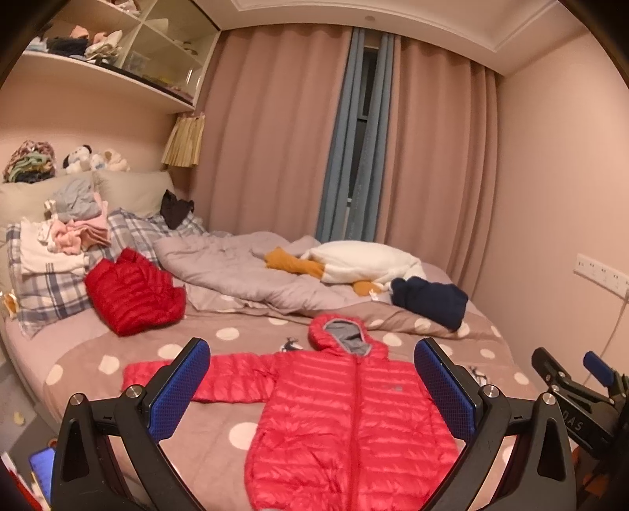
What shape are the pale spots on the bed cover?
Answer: The pale spots are round.
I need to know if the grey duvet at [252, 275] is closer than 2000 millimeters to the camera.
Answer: yes
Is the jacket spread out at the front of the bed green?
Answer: No, the jacket spread out at the front of the bed is red.
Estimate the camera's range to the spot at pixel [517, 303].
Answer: 1041 millimeters
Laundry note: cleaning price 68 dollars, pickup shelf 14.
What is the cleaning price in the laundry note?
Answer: 68 dollars
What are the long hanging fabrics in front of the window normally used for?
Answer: Blocking light and giving privacy
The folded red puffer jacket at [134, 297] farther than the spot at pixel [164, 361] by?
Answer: 108 millimeters
